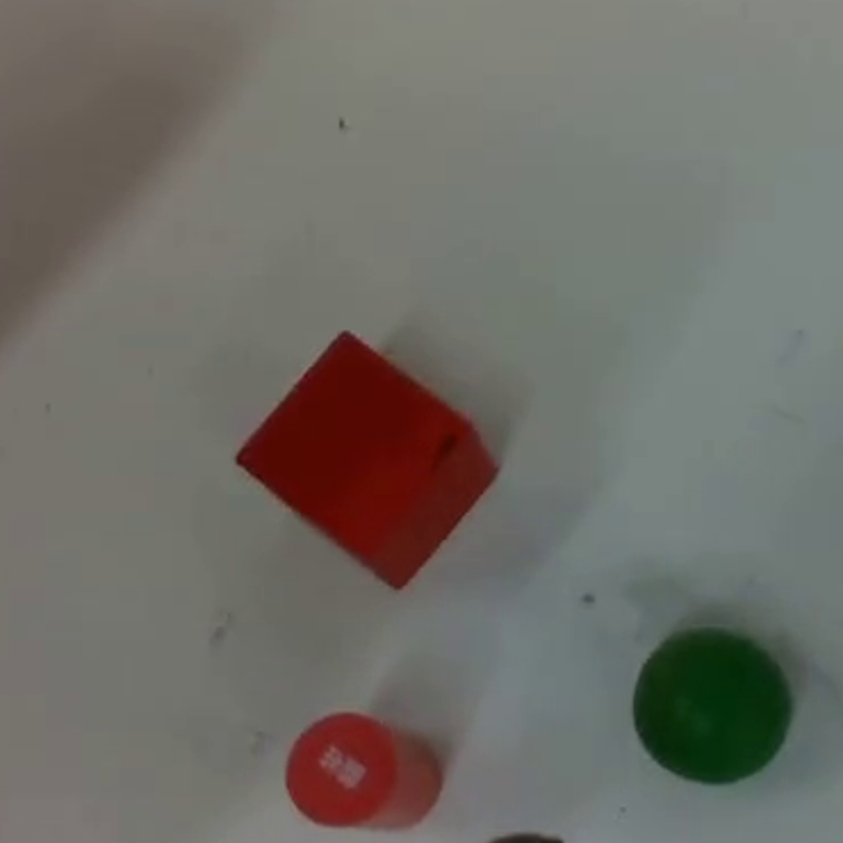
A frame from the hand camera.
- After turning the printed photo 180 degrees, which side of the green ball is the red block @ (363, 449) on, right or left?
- Right.
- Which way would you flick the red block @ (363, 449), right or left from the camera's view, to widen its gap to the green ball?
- Left.
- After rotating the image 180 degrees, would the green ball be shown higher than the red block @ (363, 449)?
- Yes.
